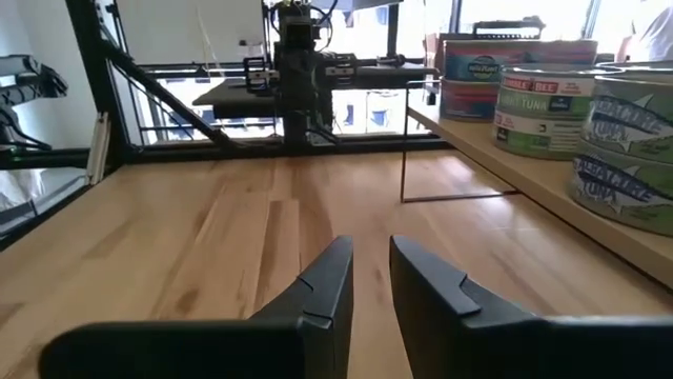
Input: What distance separates the point at (110, 227) from the camera?
A. 0.15m
B. 0.27m
C. 0.47m
Output: C.
Input: How much farther than the point at (489, 279) is the point at (72, 213) from the camera?
A. 0.14m
B. 0.08m
Output: A.
Input: What is the range offset of the point at (565, 312) behind the point at (556, 119)?
A. 0.30m
B. 0.07m
C. 0.11m
D. 0.18m
Output: B.
Input: depth from camera for the point at (220, 273)
A. 0.38m
B. 0.24m
Output: A.
Input: how far is the point at (72, 213) from the point at (489, 279) in real life
A. 2.26m
B. 0.92m
C. 1.44m
D. 0.58m
Output: D.
